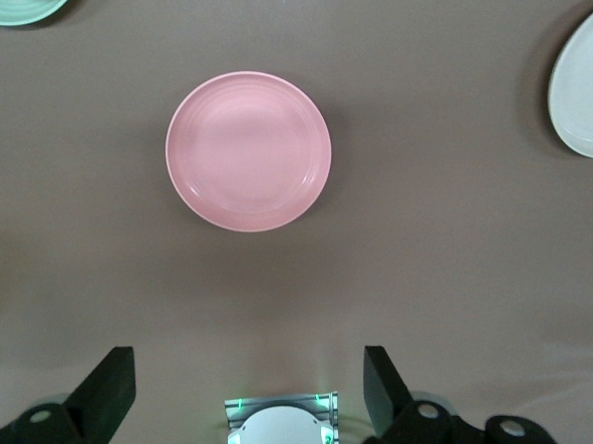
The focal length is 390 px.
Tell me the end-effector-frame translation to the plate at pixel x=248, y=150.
Move 0.9 inches to the left, 4.1 inches up and 13.1 inches forward.
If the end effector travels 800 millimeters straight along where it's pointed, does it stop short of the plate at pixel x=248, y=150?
No
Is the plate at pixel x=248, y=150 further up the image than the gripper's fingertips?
Yes.
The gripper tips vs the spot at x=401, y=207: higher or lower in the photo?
The gripper tips are lower in the photo.
